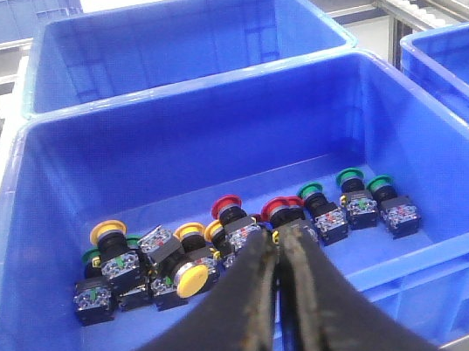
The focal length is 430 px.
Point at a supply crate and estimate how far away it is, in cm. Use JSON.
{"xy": [92, 57], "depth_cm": 75.3}
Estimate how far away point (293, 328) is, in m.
0.085
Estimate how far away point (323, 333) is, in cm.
6.4
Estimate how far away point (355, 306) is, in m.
0.073
